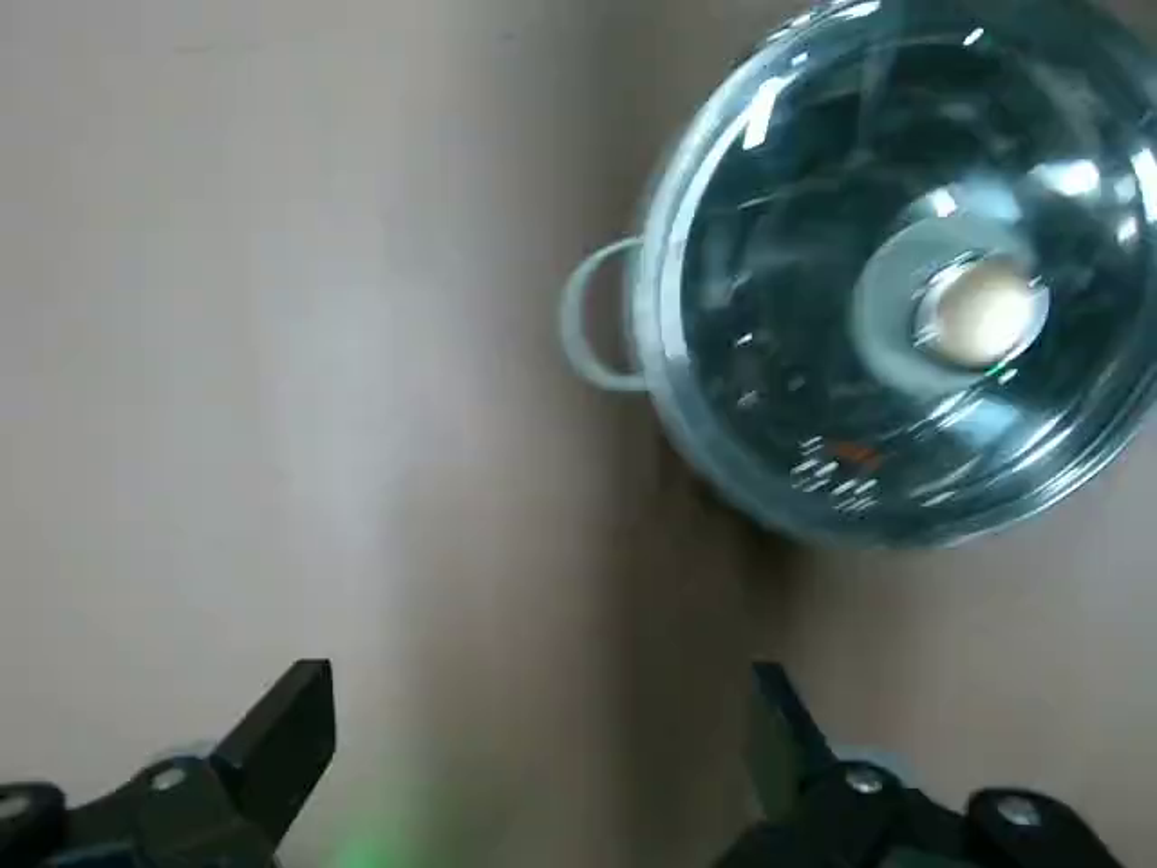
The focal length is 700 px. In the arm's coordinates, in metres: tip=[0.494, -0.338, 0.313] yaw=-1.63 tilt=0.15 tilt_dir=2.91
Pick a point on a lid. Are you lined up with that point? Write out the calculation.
Lid: pixel (904, 272)
Where the gripper would land: (589, 392)
Gap right in the image ≈ 0.124 m
Gap up in the image ≈ 0.082 m
Image right, in the arm's axes = (cos(yaw), sin(yaw)) = (cos(-1.63), sin(-1.63)) = (-0.059, -0.998)
Image up, in the arm's axes = (-sin(yaw), cos(yaw)) = (0.998, -0.059)
Move = gap right × image right + gap up × image up = 0.124 × (-0.059, -0.998) + 0.082 × (0.998, -0.059) = (0.075, -0.129) m
Goal = tip + move = (0.494, -0.338) + (0.075, -0.129) = (0.569, -0.467) m
Distance to move = √(0.075² + (-0.129)²) = 0.149 m
Lined up (within 0.02 m)? 0.149 ≥ 0.02, so no
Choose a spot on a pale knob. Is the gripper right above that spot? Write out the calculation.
Pale knob: pixel (980, 313)
Where the gripper would land: (589, 392)
Gap right in the image ≈ 0.144 m
Gap up in the image ≈ 0.069 m
Image right, in the arm's axes = (cos(yaw), sin(yaw)) = (cos(-1.63), sin(-1.63)) = (-0.059, -0.998)
Image up, in the arm's axes = (-sin(yaw), cos(yaw)) = (0.998, -0.059)
Move = gap right × image right + gap up × image up = 0.144 × (-0.059, -0.998) + 0.069 × (0.998, -0.059) = (0.060, -0.148) m
Goal = tip + move = (0.494, -0.338) + (0.060, -0.148) = (0.554, -0.486) m
Distance to move = √(0.060² + (-0.148)²) = 0.160 m
Lined up (within 0.02 m)? 0.160 ≥ 0.02, so no
